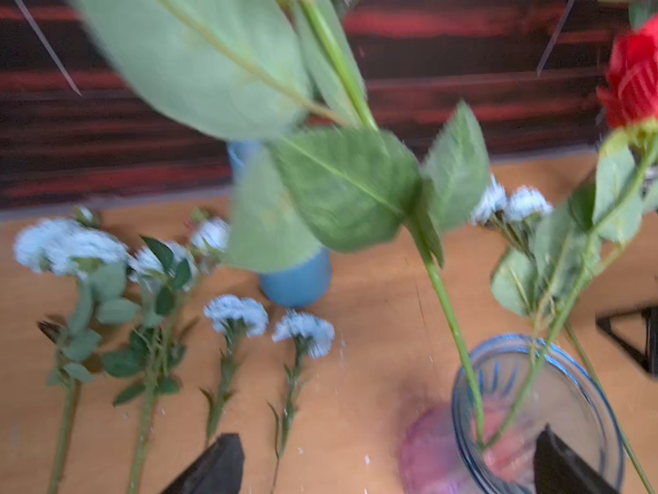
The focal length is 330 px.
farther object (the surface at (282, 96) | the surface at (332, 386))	The surface at (332, 386).
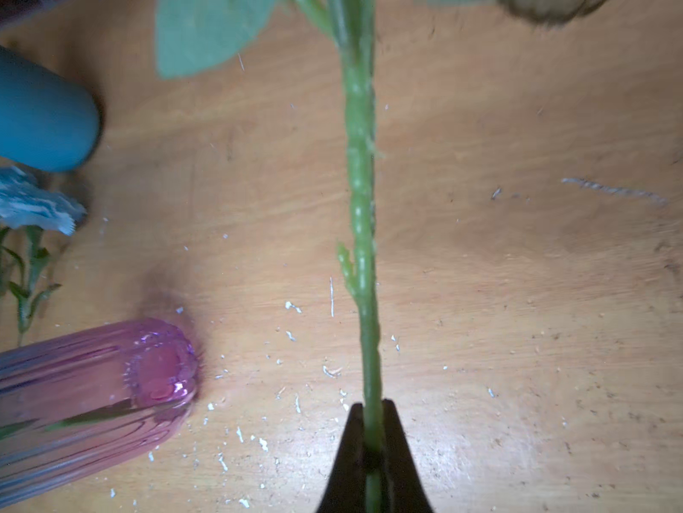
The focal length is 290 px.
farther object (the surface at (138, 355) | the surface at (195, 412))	The surface at (195, 412).
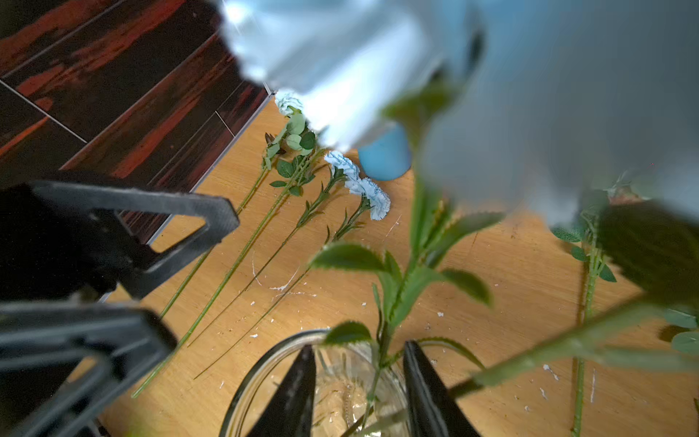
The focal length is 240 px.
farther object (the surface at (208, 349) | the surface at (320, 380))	The surface at (208, 349).
